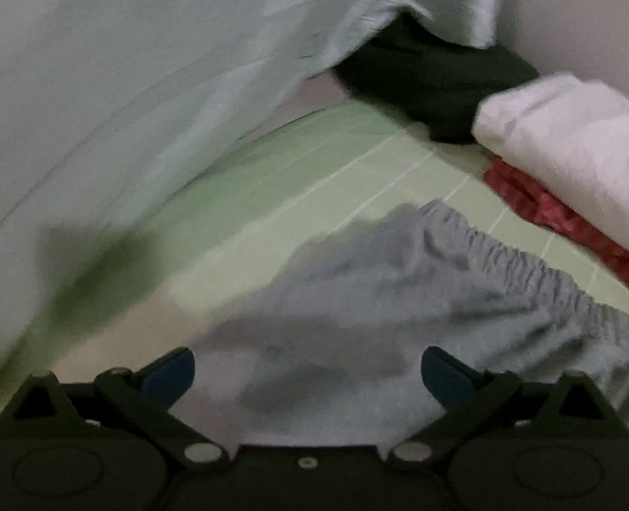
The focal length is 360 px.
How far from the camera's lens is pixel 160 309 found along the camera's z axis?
0.229 metres

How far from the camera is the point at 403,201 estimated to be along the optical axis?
275 millimetres

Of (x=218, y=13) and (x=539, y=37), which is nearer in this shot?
(x=218, y=13)

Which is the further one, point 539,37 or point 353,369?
point 539,37

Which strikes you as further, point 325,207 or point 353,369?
point 325,207

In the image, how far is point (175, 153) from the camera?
22.5cm

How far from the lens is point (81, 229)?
0.186m

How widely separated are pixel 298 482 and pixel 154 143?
0.698ft

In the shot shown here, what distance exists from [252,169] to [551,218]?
0.857ft

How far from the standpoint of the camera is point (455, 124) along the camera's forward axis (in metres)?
0.305

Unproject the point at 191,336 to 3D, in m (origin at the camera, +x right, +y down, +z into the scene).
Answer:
(-0.078, 0.051, 0.214)

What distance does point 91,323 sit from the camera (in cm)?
22.4

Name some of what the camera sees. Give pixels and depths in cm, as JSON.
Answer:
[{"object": "pale sheet", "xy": [112, 73], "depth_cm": 14.6}]

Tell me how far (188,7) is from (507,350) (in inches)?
10.52

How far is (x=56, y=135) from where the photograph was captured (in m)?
0.138

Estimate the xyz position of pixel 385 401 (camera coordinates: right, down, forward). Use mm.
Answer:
(38, 78, 177)

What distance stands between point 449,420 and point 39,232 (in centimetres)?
21.0

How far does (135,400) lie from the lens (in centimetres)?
7.0
